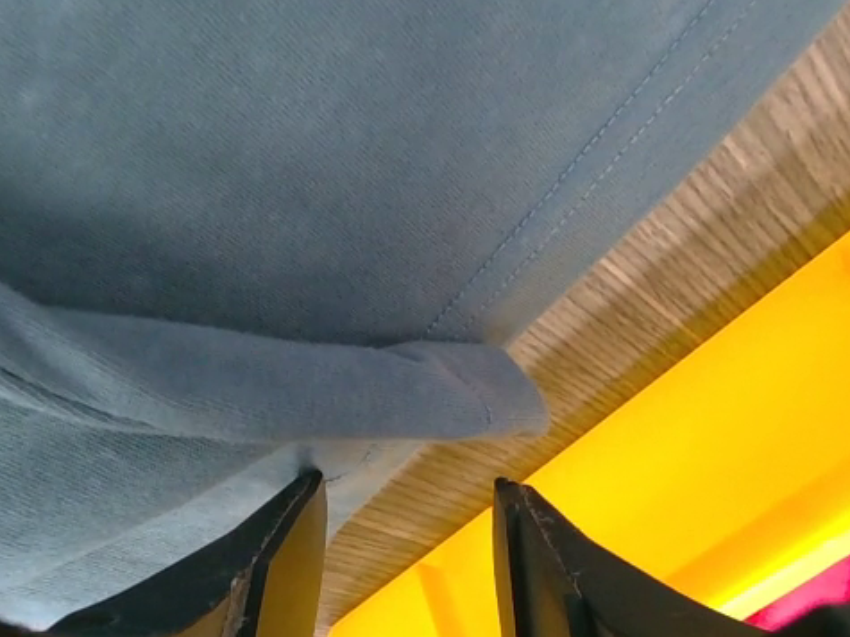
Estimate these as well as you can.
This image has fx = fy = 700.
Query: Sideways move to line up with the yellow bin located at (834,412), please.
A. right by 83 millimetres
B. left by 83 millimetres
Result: A. right by 83 millimetres
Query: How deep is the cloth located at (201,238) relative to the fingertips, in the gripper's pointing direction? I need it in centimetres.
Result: 1.6 centimetres
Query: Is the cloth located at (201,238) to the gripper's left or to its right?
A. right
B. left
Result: B. left
